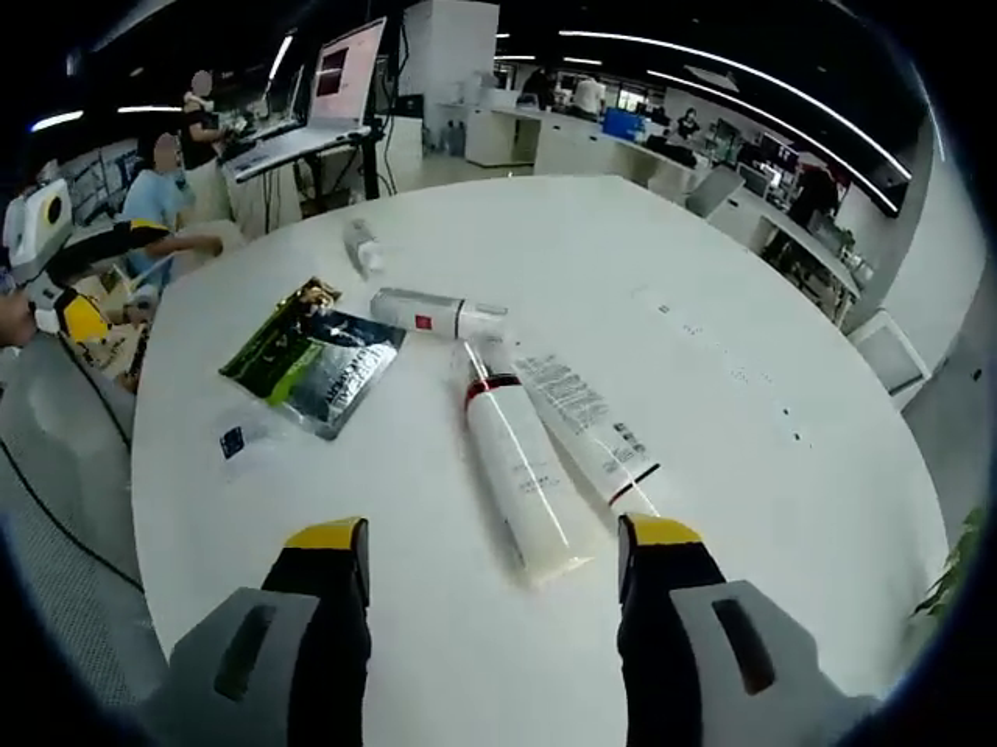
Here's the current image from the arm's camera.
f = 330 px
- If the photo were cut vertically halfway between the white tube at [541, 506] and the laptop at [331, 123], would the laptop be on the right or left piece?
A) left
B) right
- A)
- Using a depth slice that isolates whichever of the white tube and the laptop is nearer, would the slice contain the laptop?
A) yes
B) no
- B)
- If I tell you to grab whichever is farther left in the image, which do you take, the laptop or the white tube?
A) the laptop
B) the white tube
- A)
